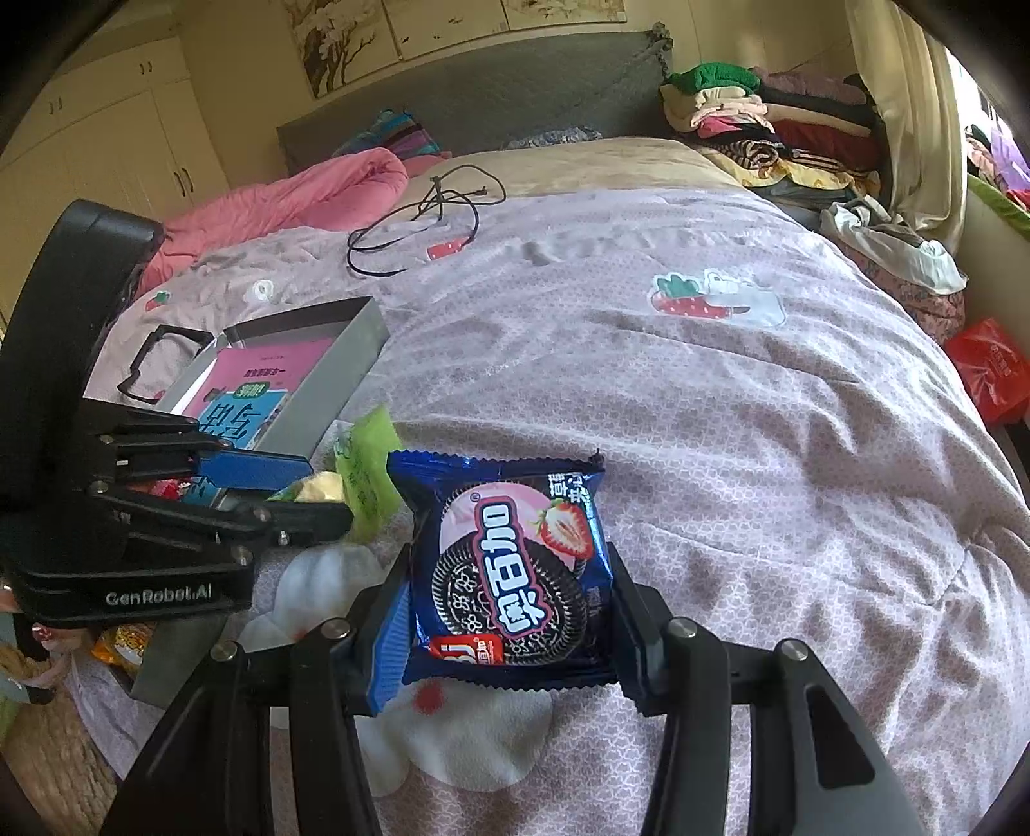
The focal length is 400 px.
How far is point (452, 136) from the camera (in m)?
1.465
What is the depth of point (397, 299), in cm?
31.3
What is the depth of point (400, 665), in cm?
8.1
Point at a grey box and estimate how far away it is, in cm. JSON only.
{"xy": [352, 326], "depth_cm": 24.0}
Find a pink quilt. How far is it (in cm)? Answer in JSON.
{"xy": [345, 193], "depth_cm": 71.9}
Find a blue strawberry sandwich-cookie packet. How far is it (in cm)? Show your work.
Location: (509, 552)
Endpoints: (411, 571), (609, 566)
Span in the image = sqrt((609 - 411)^2 + (571 - 566)^2) = 198 px
Real span ≈ 5.1 cm
Depth = focal length * real span / span in the image = 400 * 5.1 / 198 = 10.3 cm
